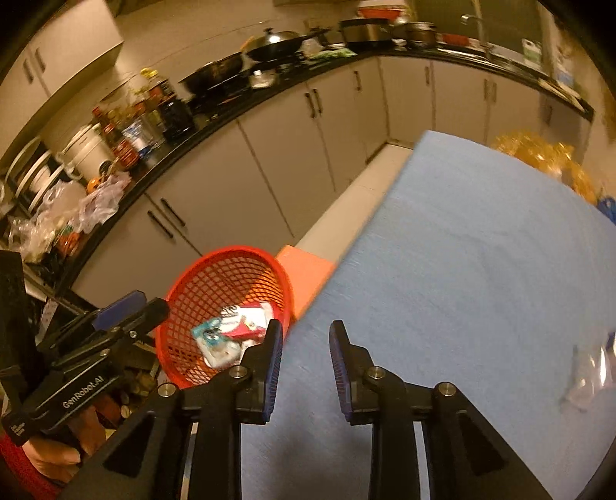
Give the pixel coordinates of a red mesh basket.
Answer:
[216, 277]

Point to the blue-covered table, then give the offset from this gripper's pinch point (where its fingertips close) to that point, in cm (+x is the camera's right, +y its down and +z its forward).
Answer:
(481,246), offset (21.9, -5.9, 10.1)

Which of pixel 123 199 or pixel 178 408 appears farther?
pixel 123 199

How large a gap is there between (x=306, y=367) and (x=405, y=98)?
169.4cm

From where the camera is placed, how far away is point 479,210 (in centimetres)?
25.6

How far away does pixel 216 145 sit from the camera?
66.9 centimetres

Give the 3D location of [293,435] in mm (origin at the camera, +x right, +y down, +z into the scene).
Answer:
(-9, 160, 180)

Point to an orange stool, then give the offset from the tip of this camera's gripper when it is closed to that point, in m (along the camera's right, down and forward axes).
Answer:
(304, 269), offset (0.003, -0.026, 0.368)

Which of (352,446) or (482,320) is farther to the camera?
(482,320)

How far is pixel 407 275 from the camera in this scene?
0.789ft

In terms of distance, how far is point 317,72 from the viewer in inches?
31.22

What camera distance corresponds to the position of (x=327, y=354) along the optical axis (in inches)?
8.56

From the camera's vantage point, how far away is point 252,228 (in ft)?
3.181

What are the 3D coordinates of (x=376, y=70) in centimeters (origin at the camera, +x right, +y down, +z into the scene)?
(46.7, -123.9, 106.4)

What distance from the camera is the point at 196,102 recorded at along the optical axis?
0.834 meters

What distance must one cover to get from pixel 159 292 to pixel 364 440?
807 millimetres

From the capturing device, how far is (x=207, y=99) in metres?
0.814

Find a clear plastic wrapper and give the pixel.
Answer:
[588,375]

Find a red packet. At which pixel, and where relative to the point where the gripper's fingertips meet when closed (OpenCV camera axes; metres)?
(248, 321), offset (-0.079, 0.045, 0.198)

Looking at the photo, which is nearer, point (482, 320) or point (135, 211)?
point (482, 320)

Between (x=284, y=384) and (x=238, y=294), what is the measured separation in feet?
0.705
